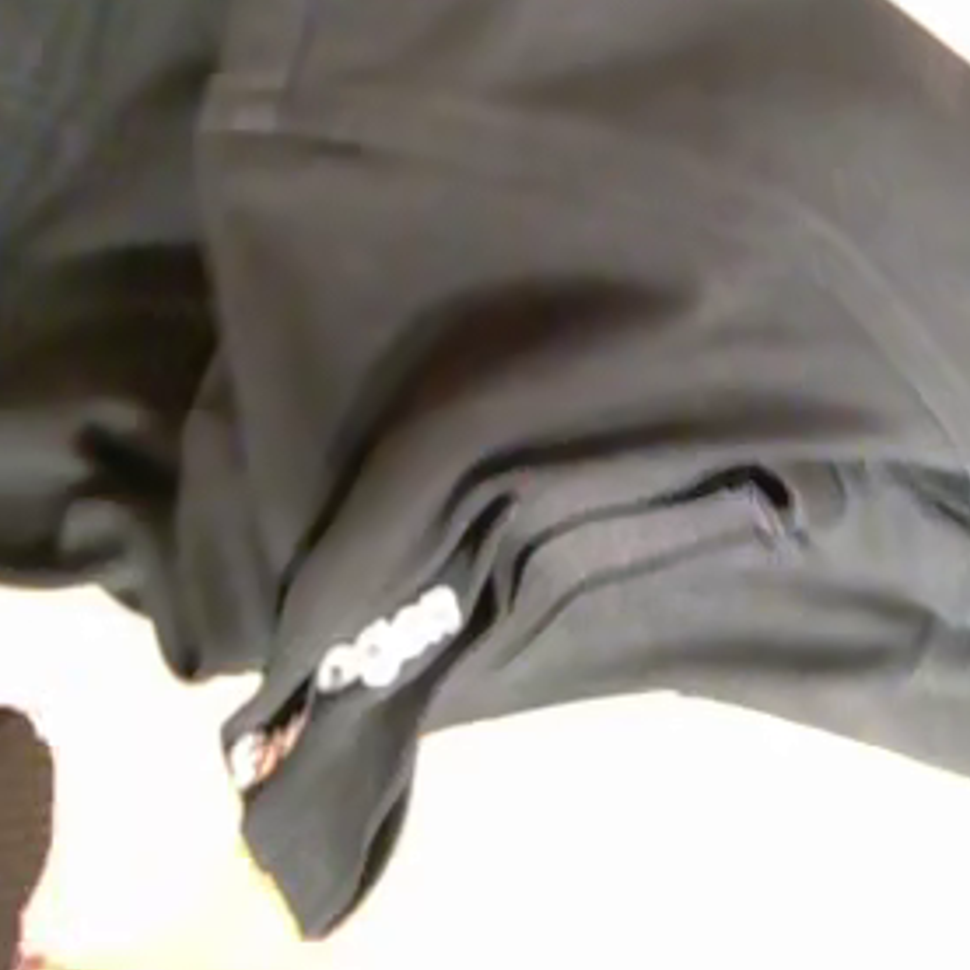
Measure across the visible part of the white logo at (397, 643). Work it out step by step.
Physical size ≈ 2.9 cm
Edge pixels: (320, 691), (457, 607)
Size in pixels = √((457 - 320)² + (691 - 607)²) = 161 px
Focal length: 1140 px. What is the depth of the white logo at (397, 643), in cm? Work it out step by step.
Distance = focal length × physical size / size in pixels = 1140 × 2.9 / 161 = 20.5 cm
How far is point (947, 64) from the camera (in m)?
0.20
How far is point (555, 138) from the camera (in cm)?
20.0
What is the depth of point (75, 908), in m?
0.31
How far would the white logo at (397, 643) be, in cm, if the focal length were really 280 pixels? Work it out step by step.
Distance = focal length × physical size / size in pixels = 280 × 2.9 / 161 = 5.0 cm
